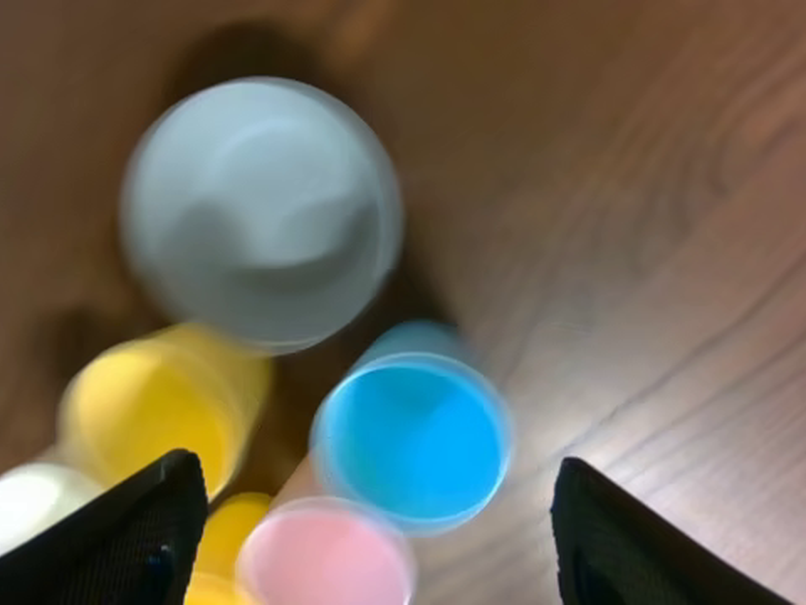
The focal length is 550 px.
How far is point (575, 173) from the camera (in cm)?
26.0
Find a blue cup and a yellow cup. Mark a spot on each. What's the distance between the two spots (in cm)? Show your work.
Blue cup: at (412, 429), depth ≈ 23.6 cm
Yellow cup: at (168, 394), depth ≈ 22.9 cm
Offset across the image ≈ 10.4 cm
Depth offset = 23.6 − 22.9 = 0.7 cm
Straight-line distance = √(offset across the image² + depth offset²) = √(10.4² + 0.7²) = 10.4 cm
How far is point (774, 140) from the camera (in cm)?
24.5
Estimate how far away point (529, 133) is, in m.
0.257
